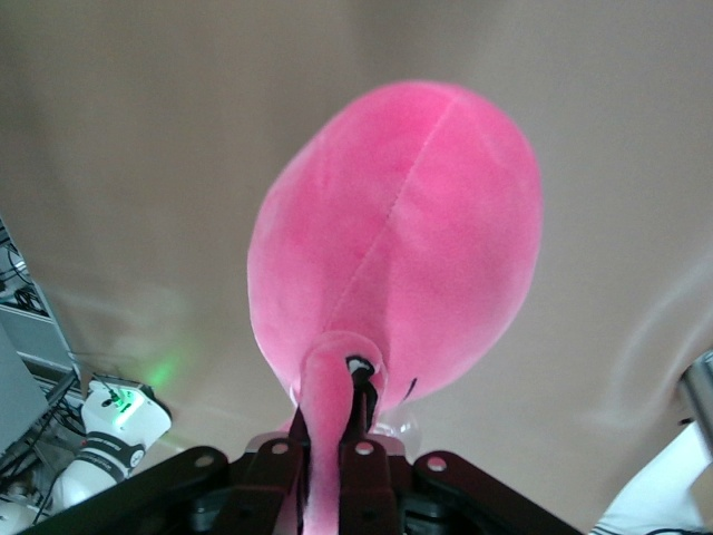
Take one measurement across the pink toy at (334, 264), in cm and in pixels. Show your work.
Real size ≈ 11.6 cm
Edge pixels: (263, 205), (464, 373)
Apparent size = sqrt((464 - 263)^2 + (373 - 205)^2) = 262 px
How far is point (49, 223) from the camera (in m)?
0.762
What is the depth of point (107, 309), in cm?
86.5
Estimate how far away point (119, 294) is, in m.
0.825
